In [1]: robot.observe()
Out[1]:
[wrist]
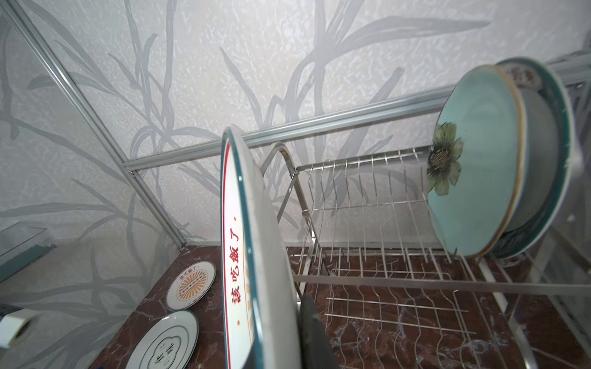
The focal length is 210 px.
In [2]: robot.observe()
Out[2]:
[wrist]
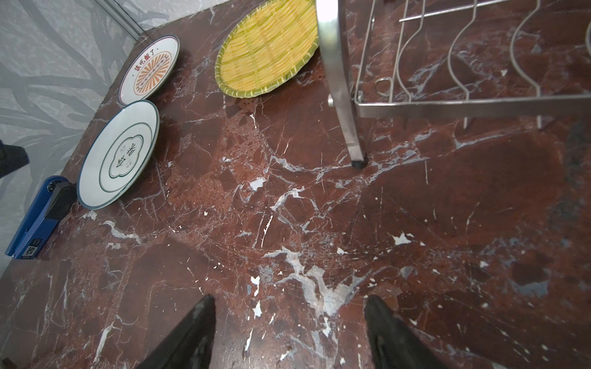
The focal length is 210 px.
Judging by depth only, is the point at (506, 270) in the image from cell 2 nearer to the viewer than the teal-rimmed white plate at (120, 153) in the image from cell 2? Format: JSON {"value": true}
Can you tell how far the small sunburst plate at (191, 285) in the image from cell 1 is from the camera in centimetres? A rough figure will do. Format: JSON {"value_cm": 73}
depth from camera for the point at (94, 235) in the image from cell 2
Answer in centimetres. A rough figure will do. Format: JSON {"value_cm": 35}
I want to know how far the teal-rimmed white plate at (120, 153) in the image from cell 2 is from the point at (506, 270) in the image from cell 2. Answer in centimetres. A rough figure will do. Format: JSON {"value_cm": 54}
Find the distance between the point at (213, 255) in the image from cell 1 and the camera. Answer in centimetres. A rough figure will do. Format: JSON {"value_cm": 83}
